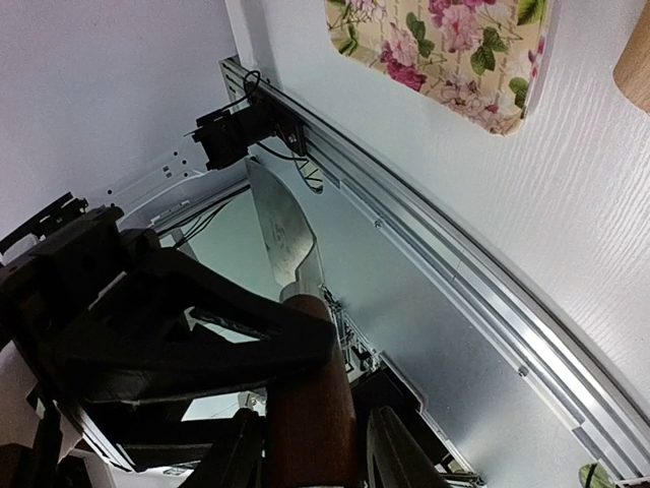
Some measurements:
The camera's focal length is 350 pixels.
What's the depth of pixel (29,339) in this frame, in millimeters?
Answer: 86 millimeters
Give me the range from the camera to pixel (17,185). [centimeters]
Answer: 51.5 centimeters
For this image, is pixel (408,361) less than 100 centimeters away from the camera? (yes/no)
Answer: yes
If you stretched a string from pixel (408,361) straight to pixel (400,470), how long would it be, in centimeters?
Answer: 57.7 centimeters
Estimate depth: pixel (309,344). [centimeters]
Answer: 9.2 centimeters
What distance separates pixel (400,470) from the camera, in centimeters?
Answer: 6.5 centimeters
